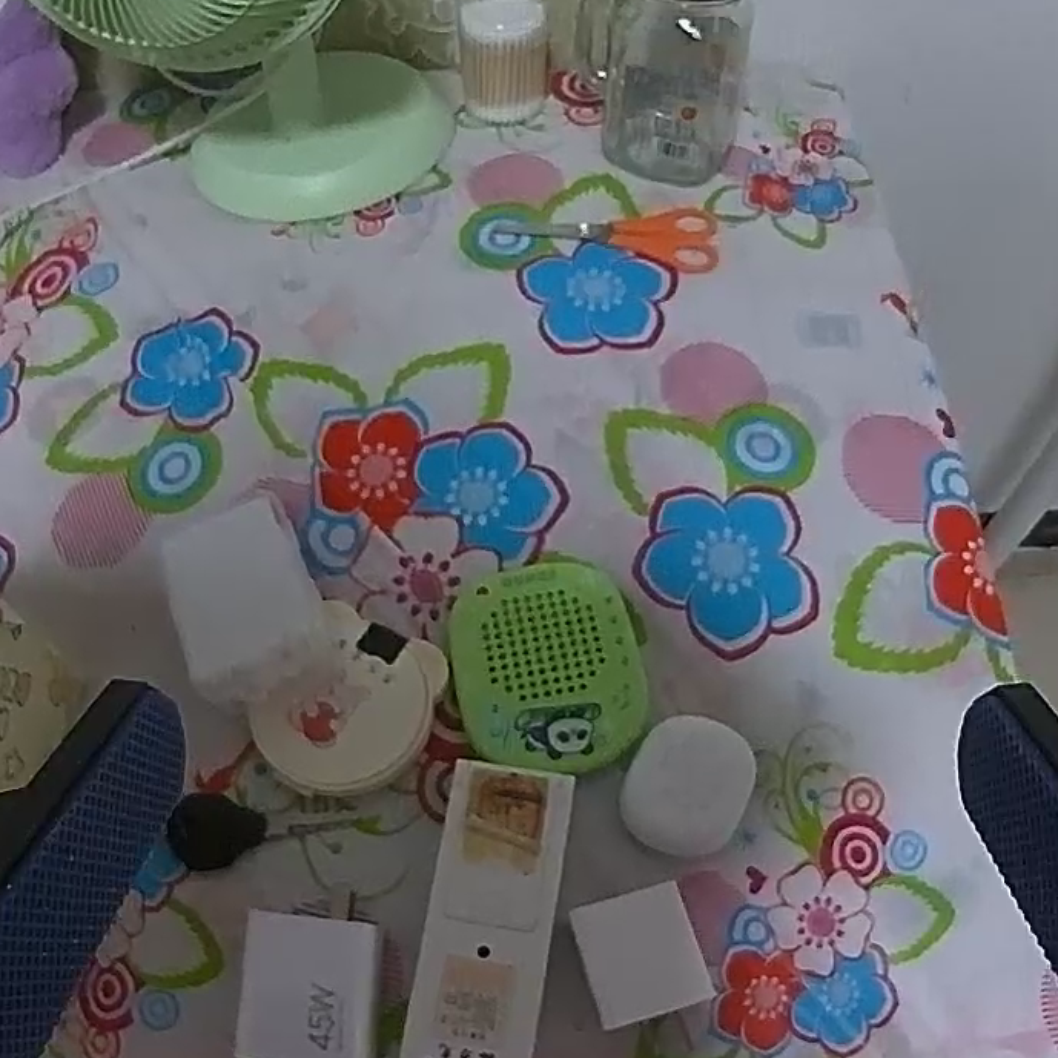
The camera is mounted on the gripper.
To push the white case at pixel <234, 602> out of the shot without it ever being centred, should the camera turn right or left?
right
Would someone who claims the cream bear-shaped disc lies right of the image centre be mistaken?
yes
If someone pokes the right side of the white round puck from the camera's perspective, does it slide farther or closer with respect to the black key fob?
closer
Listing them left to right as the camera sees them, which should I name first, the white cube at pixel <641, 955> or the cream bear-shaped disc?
the cream bear-shaped disc
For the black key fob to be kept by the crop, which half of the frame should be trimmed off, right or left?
right
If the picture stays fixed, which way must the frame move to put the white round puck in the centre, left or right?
right
